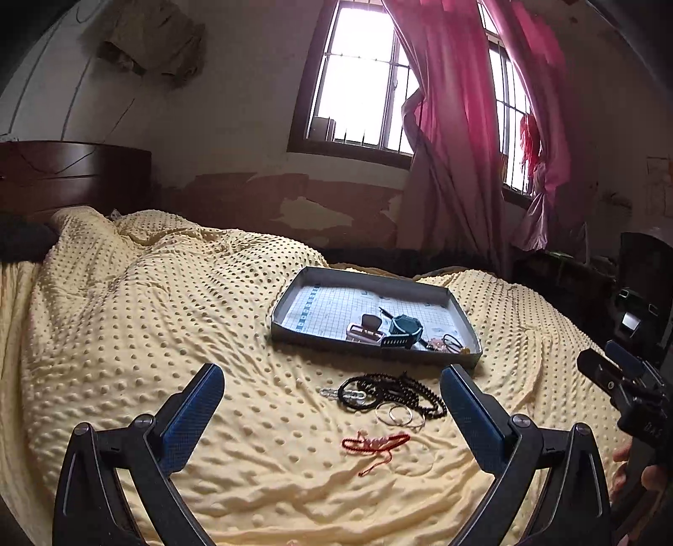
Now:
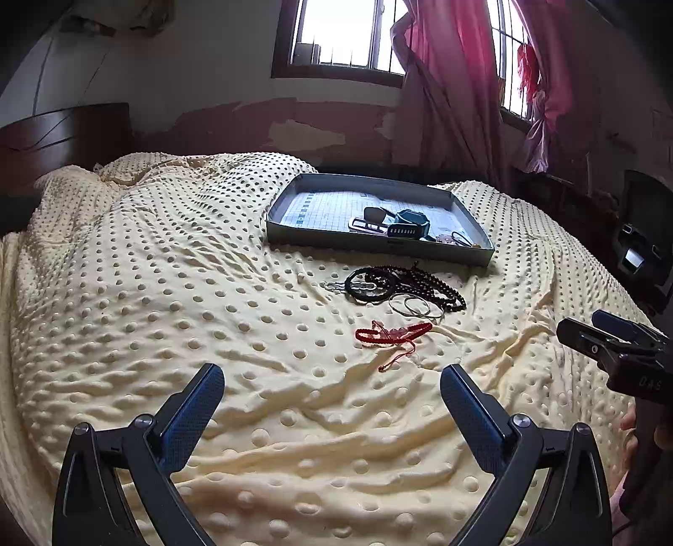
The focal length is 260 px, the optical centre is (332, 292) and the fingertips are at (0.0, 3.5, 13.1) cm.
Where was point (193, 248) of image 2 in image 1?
[203, 343]
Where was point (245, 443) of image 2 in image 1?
[246, 523]
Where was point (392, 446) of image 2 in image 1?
[361, 535]
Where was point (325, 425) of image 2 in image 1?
[310, 516]
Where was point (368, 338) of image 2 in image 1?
[352, 447]
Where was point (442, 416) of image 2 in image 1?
[406, 515]
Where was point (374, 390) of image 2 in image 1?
[352, 492]
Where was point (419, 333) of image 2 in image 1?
[397, 443]
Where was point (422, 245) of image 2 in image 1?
[413, 353]
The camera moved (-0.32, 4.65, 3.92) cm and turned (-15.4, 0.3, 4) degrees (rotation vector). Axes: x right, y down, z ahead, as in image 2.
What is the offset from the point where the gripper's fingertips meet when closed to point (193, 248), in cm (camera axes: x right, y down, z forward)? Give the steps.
Match in image 1: (203, 343)
Lens distortion: too large to triangulate
Depth by eye ≈ 26.9 cm
Right of the camera ≈ -16.3 cm
Down from the camera ≈ -5.2 cm
Offset = (right, down, depth) - fingertips = (-16.3, -5.2, 26.9) - (0.0, 3.5, 13.1) = (-16.3, -8.7, 13.8) cm
Between the fingers? no
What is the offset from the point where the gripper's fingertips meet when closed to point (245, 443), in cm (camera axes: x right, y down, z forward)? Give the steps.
Match in image 1: (246, 523)
Lens distortion: too large to triangulate
Depth by eye ≈ 12.3 cm
Right of the camera ≈ -4.9 cm
Down from the camera ≈ 8.5 cm
Offset = (right, down, depth) - fingertips = (-4.9, 8.5, 12.3) - (0.0, 3.5, 13.1) = (-4.9, 5.0, -0.8) cm
Between the fingers? no
